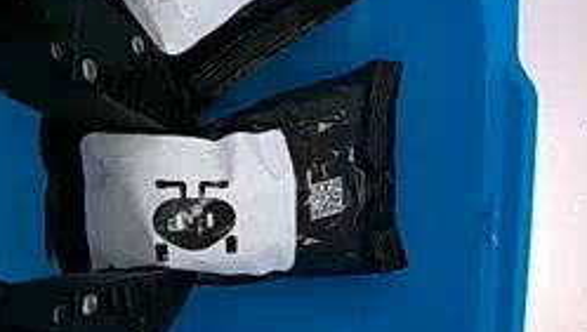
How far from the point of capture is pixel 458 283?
0.18m

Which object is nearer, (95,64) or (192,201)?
(95,64)

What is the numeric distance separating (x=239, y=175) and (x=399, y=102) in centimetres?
6.6

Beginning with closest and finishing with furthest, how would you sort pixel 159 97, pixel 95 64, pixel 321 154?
1. pixel 95 64
2. pixel 159 97
3. pixel 321 154

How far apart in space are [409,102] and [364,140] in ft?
0.07

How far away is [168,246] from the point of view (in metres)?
0.18

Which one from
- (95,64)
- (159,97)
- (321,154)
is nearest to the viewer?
(95,64)

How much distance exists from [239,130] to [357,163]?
0.04m

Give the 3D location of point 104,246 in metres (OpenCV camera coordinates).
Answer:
(-0.064, 0.028, 0.184)

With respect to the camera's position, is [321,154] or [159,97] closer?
[159,97]

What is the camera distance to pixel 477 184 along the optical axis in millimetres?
166

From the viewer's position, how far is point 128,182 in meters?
0.18

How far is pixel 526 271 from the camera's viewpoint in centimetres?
16.7

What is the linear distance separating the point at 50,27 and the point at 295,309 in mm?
139

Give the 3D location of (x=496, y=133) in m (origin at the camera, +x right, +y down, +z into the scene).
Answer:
(0.066, -0.011, 0.159)

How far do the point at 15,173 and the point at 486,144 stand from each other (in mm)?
158

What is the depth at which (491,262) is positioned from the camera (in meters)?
0.17

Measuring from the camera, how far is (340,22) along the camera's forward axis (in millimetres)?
204

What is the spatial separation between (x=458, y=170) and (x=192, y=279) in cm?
10.2

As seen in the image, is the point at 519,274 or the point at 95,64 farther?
the point at 519,274

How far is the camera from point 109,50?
0.14 metres

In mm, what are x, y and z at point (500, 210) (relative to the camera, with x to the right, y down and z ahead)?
(70, 15, 164)

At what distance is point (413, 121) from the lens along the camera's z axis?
0.615ft
